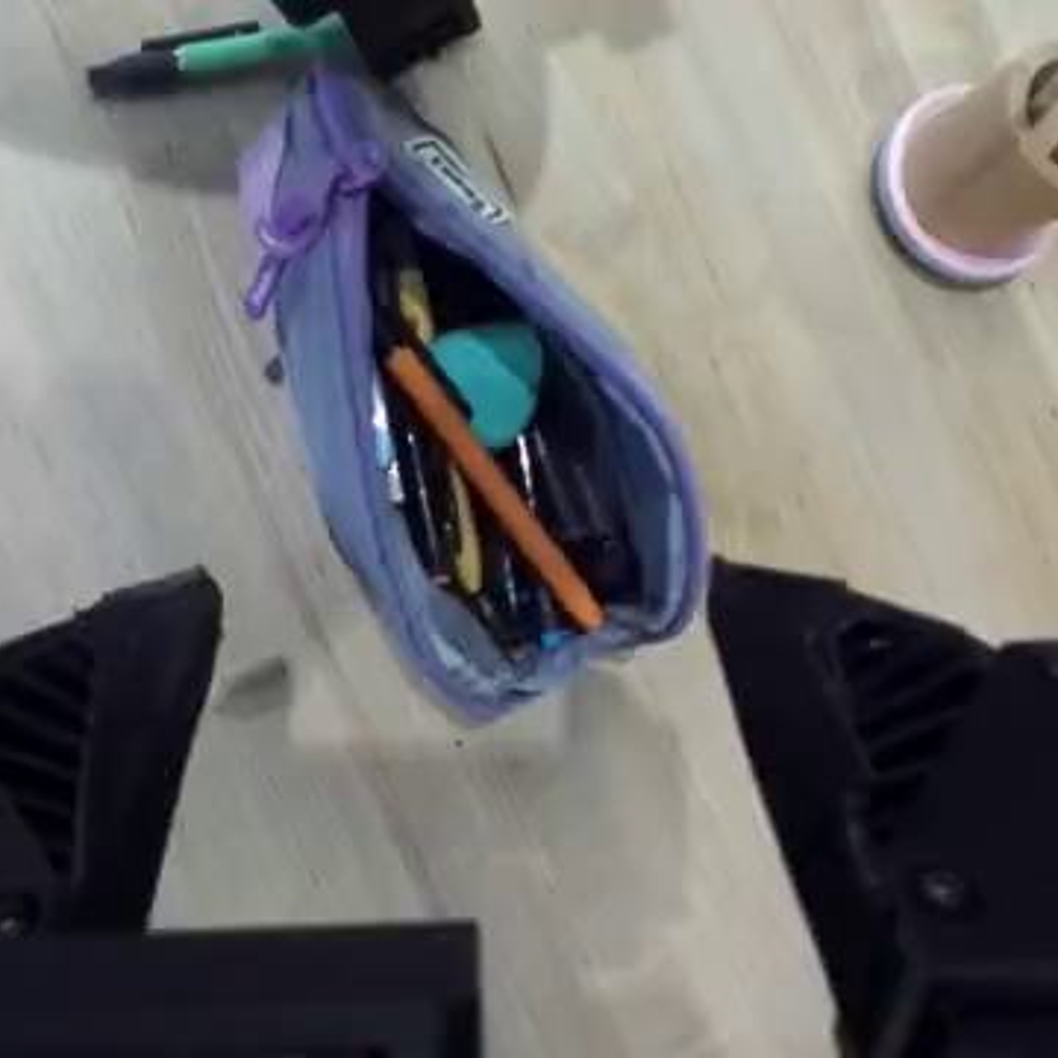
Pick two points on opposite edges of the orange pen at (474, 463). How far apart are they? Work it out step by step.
Real size ≈ 11.3 cm
Endpoints: (392, 349), (594, 628)
Apparent size = √((594 - 392)² + (628 - 349)²) = 344 px
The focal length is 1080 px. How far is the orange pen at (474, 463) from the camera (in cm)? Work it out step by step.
Distance from the camera = focal length × real size / apparent size = 1080 × 11.3 / 344 = 35.5 cm
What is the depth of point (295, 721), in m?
0.376
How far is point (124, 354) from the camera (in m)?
0.380
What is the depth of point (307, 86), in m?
0.325
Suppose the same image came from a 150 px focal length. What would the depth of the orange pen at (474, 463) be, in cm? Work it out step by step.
Distance from the camera = focal length × real size / apparent size = 150 × 11.3 / 344 = 4.9 cm
